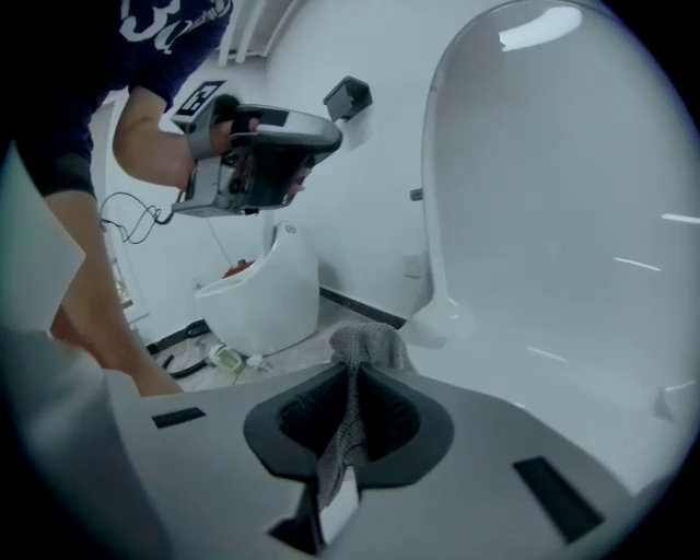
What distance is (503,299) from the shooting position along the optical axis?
12.0cm

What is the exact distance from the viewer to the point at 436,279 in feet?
0.559

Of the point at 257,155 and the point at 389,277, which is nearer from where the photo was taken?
the point at 257,155

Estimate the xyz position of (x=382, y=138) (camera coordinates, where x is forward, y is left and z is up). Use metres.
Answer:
(0.513, -0.108, 0.547)

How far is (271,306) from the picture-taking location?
0.700 metres

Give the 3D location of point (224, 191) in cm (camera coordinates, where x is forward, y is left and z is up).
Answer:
(11.9, 11.8, 8.2)

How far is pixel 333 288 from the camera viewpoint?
3.769 feet

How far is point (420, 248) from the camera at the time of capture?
0.586m

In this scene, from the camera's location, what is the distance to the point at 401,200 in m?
0.569

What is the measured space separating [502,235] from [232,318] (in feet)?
2.878

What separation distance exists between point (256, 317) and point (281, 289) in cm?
17.6

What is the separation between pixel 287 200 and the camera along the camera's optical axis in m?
0.172

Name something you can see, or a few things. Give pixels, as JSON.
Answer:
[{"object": "lid", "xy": [569, 219]}, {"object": "cloth", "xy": [366, 348]}]

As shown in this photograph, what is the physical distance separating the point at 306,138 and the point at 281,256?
0.615m

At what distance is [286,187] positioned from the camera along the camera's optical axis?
157 millimetres

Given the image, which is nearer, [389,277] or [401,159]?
[401,159]

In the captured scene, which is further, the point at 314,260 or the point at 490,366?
the point at 314,260

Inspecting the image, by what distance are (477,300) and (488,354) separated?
5.6 centimetres
